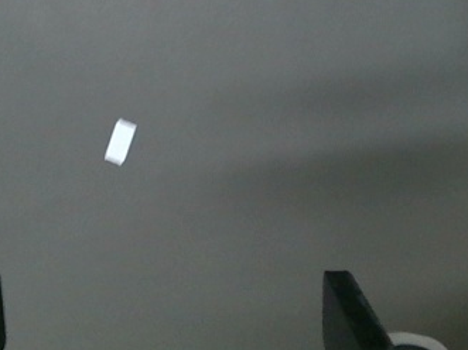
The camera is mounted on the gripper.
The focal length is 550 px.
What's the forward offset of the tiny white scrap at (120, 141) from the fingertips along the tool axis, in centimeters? Approx. 33.2 centimeters.
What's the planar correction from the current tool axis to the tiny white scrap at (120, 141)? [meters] You'd move 0.057 meters left and 0.040 meters down.
